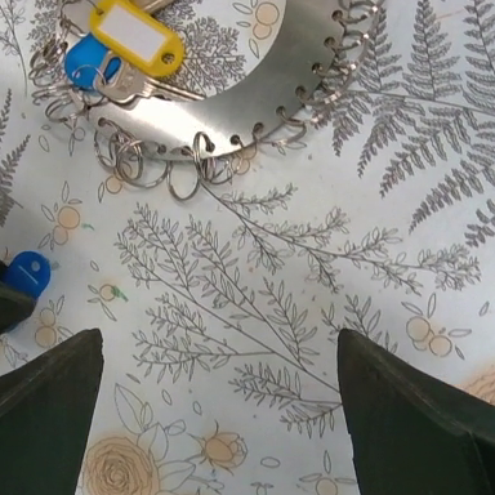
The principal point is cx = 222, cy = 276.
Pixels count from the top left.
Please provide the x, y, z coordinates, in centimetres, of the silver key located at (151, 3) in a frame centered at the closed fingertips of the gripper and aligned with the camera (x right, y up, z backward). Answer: [-3.2, 14.6, -8.5]
